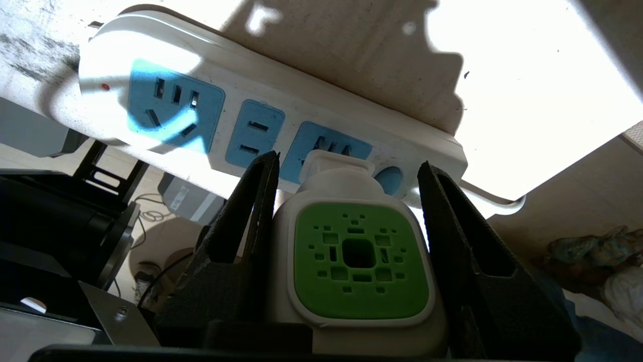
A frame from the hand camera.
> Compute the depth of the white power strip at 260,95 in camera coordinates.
148 mm.
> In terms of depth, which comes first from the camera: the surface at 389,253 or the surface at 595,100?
The surface at 389,253.
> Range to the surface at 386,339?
71 mm.
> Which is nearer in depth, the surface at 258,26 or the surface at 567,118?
The surface at 258,26.
